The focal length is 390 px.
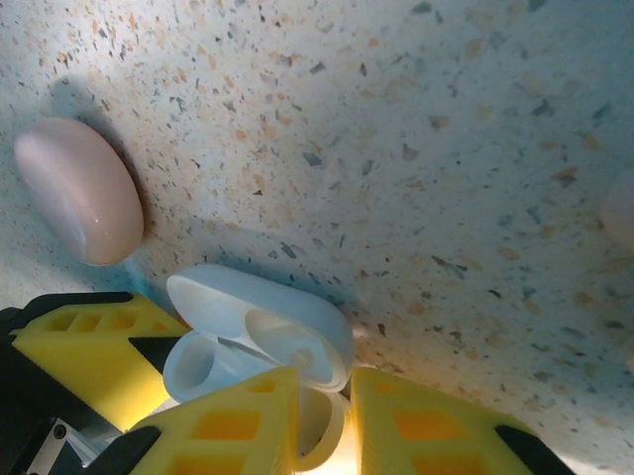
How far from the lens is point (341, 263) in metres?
0.089

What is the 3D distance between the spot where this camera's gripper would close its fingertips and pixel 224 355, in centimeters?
3.3

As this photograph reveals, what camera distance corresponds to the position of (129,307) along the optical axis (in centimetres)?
14.2

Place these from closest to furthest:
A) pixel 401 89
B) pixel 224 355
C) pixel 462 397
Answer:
pixel 401 89, pixel 462 397, pixel 224 355

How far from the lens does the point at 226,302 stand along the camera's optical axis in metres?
0.097

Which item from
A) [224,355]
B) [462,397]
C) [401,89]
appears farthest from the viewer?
[224,355]

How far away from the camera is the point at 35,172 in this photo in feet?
0.381

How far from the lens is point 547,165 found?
56mm

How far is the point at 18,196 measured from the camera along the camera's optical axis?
7.98 inches

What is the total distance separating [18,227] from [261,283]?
21.2 cm

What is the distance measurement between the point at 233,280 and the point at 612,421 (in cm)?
8.3

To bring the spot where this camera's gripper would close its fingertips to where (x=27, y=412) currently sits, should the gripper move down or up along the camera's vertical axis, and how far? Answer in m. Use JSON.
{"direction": "down", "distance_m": 0.020}

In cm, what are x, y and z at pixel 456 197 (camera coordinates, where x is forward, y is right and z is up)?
(6.6, 2.3, 0.8)

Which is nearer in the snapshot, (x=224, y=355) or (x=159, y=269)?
(x=224, y=355)

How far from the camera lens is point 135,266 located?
0.513ft

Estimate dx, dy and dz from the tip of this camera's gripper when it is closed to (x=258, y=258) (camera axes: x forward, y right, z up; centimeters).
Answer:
(1.3, -1.8, 3.0)

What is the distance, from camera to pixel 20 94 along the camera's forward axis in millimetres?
145

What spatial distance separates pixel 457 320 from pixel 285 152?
49 mm

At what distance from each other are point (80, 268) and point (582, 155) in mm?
215

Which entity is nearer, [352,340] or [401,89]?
[401,89]

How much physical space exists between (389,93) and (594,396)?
6.4 cm

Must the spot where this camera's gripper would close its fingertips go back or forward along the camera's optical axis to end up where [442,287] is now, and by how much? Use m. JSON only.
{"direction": "back", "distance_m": 0.017}

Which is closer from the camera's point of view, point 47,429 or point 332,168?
point 332,168

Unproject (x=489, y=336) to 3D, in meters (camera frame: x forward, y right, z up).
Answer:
(0.075, 0.033, -0.018)

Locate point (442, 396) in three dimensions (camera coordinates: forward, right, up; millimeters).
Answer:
(73, 23, -29)

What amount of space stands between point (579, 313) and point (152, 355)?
123 millimetres

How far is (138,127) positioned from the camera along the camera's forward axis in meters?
0.110
